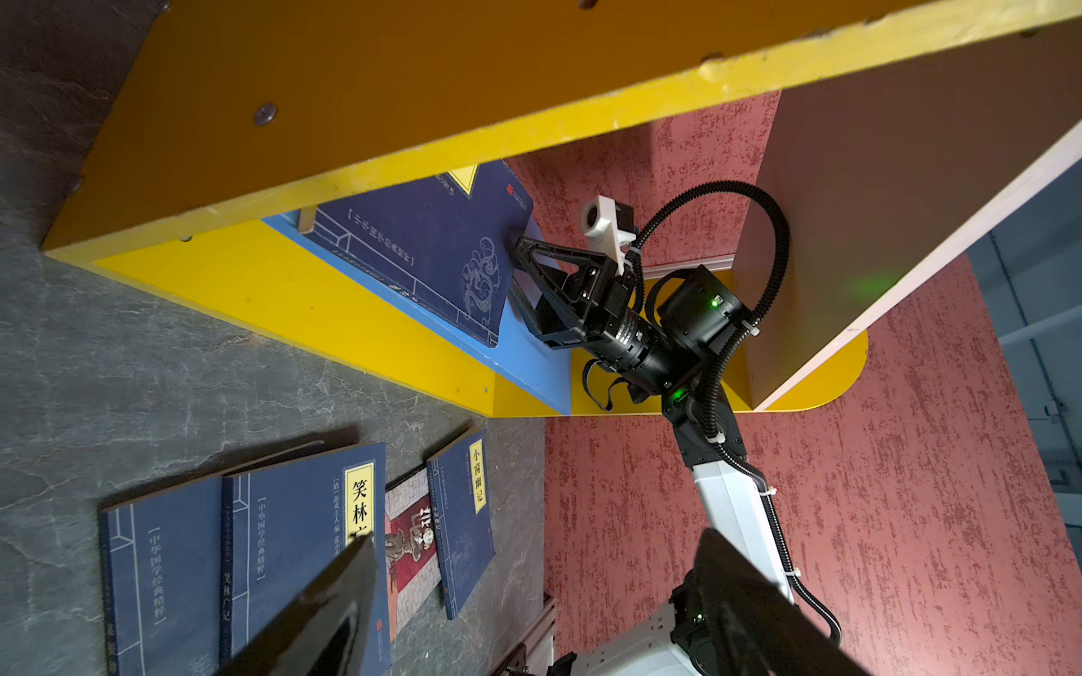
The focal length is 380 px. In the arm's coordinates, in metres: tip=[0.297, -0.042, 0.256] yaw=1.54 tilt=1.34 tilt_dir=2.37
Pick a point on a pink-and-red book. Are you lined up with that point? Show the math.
Pink-and-red book: at (409, 539)
Spot straight below the gripper: (7, 524)
Offset right in the image ≈ 0.291 m
Offset up in the image ≈ -0.042 m
Image right, in the arm's axes = (cos(yaw), sin(yaw)) = (cos(1.54), sin(1.54)) = (0.031, 1.000)
Image up, in the arm's axes = (-sin(yaw), cos(yaw)) = (-1.000, 0.031)
Move = offset right · image right + offset up · image up = 0.291 · (0.031, 1.000) + (-0.042) · (-1.000, 0.031) = (0.051, 0.290) m
Target = tip + move = (0.297, -0.042) + (0.051, 0.290) = (0.348, 0.248) m
Distance to move = √(0.051² + 0.290²) = 0.294 m
Lined up (within 0.02 m)? 0.294 ≥ 0.02, so no
